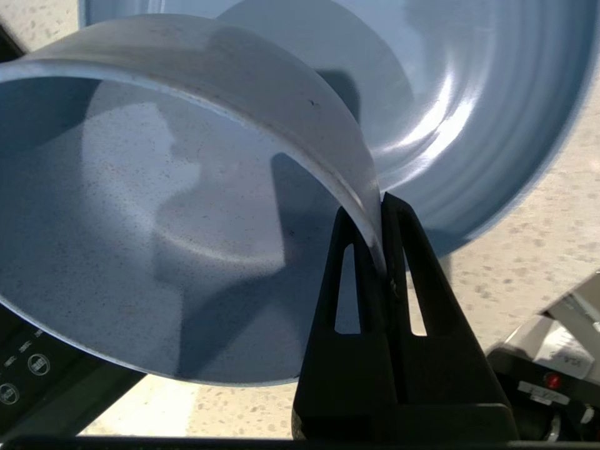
Seen from the camera, the surface at (72, 142) lies at a depth of 152 mm.
The distance between the lens and the blue bowl at (122, 205) is 172 mm.
The range from the camera to the surface at (560, 263) is 165 mm.
The surface at (196, 292) is farther from the camera than the surface at (24, 227) by 33 mm.
The depth at the surface at (150, 182) is 171 mm.
The z-distance from the camera to the surface at (564, 276) is 166 mm.
